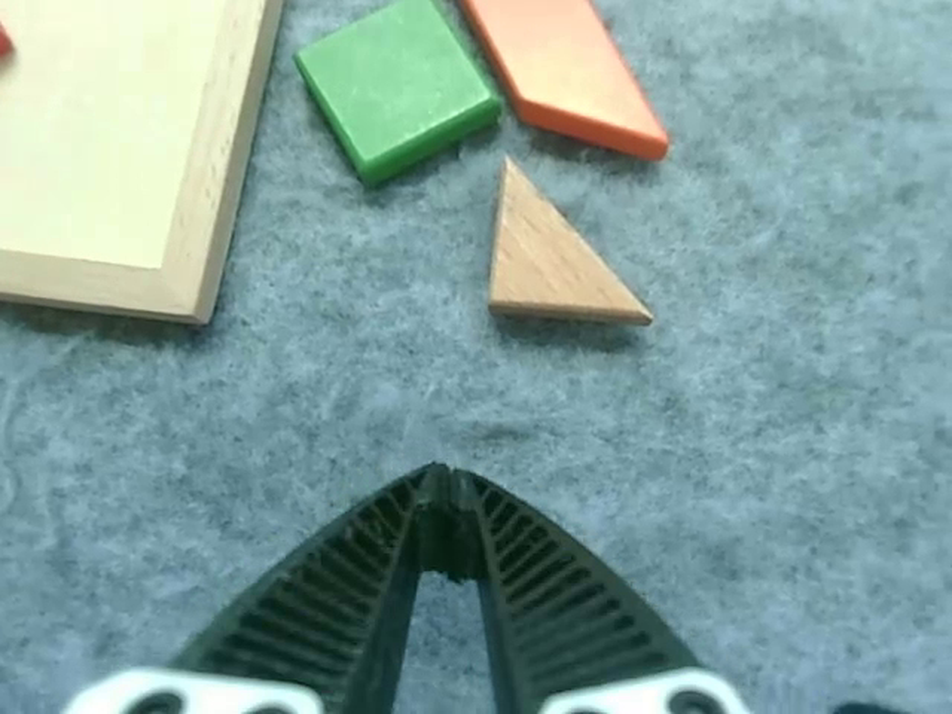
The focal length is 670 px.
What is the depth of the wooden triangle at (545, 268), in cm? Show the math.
Physical size ≈ 2.5 cm
Opposite edges: (497, 313), (581, 236)
Apparent size = sqrt((581 - 497)^2 + (313 - 236)^2) = 114 px
Distance = focal length * physical size / apparent size = 670 * 2.5 / 114 = 14.7 cm
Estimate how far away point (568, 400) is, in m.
0.15
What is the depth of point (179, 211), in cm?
15.0
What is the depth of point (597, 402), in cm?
14.7
